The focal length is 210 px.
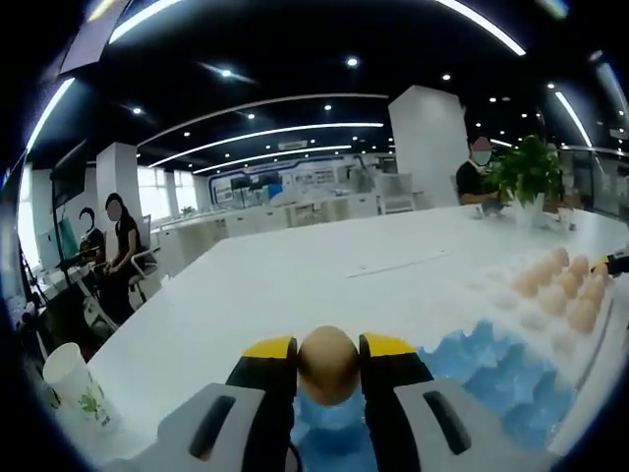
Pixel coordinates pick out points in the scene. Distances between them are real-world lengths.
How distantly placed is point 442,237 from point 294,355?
22.48 inches

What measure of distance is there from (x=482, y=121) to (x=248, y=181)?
588.6 cm

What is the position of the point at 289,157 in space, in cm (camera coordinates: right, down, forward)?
(-85.0, -208.0, 495.6)

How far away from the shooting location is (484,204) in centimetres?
71.6

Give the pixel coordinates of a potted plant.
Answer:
(531, 173)

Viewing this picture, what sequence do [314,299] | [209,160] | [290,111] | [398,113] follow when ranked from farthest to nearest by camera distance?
[209,160] → [290,111] → [398,113] → [314,299]

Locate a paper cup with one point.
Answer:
[78,385]

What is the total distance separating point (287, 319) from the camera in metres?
0.273

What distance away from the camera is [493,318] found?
0.483ft

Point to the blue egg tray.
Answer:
(510, 370)

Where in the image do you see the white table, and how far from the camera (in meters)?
(295, 295), 0.338 meters

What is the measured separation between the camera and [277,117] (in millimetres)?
4059

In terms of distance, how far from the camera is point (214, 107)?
2.872 m

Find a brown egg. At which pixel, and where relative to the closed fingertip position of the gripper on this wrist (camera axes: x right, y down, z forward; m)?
(327, 365), offset (0.005, 0.010, -0.036)

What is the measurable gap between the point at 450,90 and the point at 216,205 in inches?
238.70

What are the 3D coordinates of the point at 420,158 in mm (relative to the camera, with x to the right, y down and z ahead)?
(1576, -1317, 2943)

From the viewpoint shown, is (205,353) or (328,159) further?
(328,159)

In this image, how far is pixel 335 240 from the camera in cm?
65.5

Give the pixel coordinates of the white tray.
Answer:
(531, 313)

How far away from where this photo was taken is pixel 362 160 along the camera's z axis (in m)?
5.034

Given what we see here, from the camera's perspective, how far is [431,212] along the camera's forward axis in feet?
3.033

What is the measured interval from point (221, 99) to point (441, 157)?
12.443 ft

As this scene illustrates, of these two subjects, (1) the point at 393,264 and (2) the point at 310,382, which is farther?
(1) the point at 393,264
